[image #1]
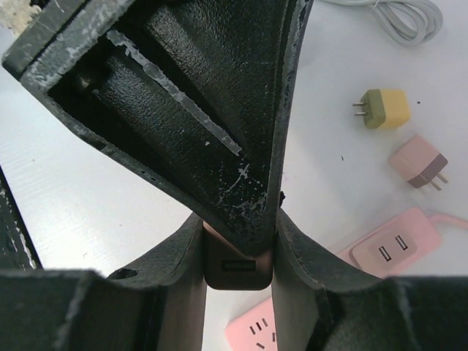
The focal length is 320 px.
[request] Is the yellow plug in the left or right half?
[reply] Right.
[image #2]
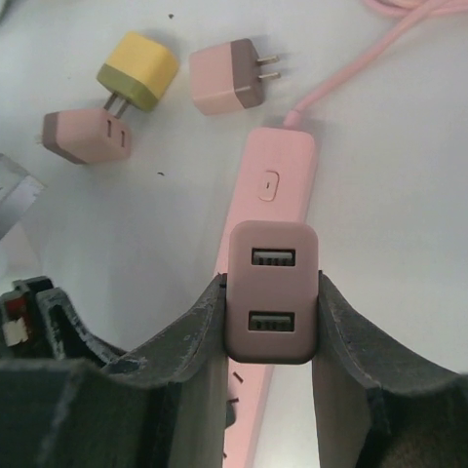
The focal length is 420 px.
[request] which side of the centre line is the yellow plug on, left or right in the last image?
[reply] Left.
